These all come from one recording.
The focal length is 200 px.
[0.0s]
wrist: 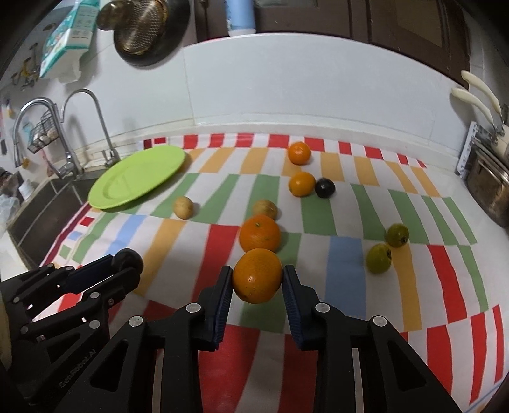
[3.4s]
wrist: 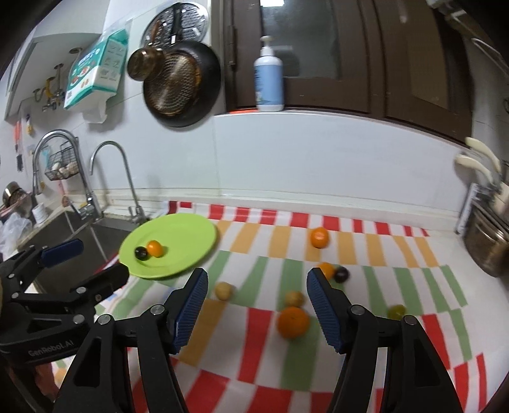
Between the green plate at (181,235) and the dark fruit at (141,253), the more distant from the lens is the green plate.
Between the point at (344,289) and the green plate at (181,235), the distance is 344 mm.
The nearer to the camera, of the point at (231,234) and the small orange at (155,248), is the small orange at (155,248).
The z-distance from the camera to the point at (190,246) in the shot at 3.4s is 378 mm.
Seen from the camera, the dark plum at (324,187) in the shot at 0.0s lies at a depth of 244 mm.
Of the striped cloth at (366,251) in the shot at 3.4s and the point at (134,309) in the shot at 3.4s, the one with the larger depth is the striped cloth at (366,251) in the shot at 3.4s.
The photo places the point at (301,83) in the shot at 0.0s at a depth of 321 mm.
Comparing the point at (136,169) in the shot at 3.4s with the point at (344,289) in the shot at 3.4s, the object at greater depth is the point at (136,169) in the shot at 3.4s.
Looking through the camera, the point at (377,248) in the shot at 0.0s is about 162 mm away.
